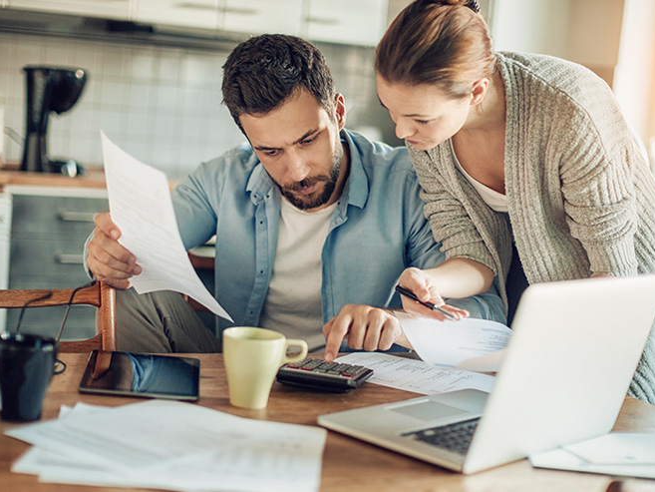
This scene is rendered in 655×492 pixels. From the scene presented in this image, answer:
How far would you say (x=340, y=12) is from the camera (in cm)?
332

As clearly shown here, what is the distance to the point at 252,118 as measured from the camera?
4.85 ft

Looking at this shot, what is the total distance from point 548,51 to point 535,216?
228 cm

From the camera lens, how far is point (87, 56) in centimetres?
331

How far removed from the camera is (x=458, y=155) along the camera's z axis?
1.50 m

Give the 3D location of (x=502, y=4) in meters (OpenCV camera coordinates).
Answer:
(0.79, -1.09, 3.34)

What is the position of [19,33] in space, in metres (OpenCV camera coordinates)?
(-1.33, -0.92, 3.19)

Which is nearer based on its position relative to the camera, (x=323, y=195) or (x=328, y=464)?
(x=328, y=464)

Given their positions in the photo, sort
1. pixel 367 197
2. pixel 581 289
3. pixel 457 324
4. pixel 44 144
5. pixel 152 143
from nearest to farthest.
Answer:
pixel 581 289 → pixel 457 324 → pixel 367 197 → pixel 44 144 → pixel 152 143

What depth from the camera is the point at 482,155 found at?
4.88 ft

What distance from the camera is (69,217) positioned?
2.79 meters

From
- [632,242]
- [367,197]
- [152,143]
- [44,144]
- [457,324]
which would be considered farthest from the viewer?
[152,143]

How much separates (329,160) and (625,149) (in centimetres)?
58

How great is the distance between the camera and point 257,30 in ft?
10.5

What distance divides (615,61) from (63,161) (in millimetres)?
2320

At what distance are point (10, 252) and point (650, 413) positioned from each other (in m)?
2.39

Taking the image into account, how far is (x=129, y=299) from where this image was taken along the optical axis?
4.42 ft

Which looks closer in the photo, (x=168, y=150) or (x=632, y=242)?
(x=632, y=242)

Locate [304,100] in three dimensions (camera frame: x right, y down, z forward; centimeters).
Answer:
(-5, -29, 148)

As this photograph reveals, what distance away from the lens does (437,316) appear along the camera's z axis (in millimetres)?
1128

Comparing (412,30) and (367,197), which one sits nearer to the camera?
(412,30)

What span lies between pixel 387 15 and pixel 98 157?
4.83 feet

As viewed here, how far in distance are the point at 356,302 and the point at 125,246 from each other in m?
0.57
